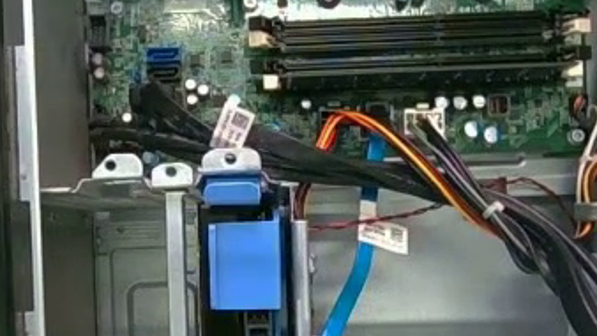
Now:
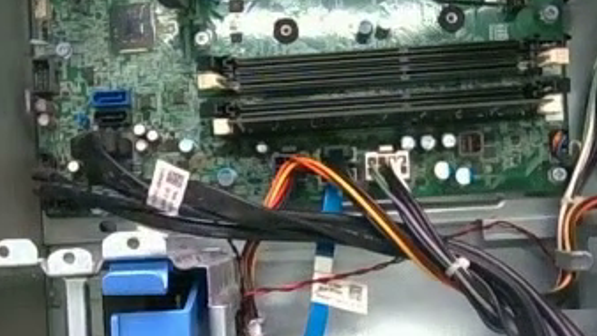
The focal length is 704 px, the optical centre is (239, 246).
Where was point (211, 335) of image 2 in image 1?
[293, 247]
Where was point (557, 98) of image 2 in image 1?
[579, 63]
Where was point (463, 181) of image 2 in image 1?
[491, 139]
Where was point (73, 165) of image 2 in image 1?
[126, 116]
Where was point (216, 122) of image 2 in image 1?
[265, 78]
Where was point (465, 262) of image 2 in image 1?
[500, 206]
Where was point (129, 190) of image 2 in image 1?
[193, 133]
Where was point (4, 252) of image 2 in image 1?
[111, 165]
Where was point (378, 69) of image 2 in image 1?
[415, 34]
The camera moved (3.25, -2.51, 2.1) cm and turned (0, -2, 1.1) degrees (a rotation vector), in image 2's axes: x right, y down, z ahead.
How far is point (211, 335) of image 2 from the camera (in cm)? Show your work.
In image 1: (293, 247)
Lens distortion: small
Corrected for the turn = (293, 247) rotated by (0, 2, -1.1) degrees = (318, 246)
Parallax in x = 318 - 211 = 107 px
Pixels from centre = 318 - 239 = 79 px
Depth = (focal length * move right - pixels from centre * move ahead) / parallax = (704 * 3.25 - 79 * 2.1) / 107 = (2288 - 165.9) / 107 = 2122.1 / 107 = 19.8 cm
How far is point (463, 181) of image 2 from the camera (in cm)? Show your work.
In image 1: (491, 139)
Lens distortion: small
Corrected for the turn = (491, 139) rotated by (0, 2, -1.1) degrees = (517, 132)
Parallax in x = 517 - 463 = 54 px
Pixels from centre = 517 - 239 = 278 px
Depth = (focal length * move right - pixels from centre * move ahead) / parallax = (704 * 3.25 - 278 * 2.1) / 54 = (2288 - 583.8) / 54 = 1704.2 / 54 = 31.6 cm
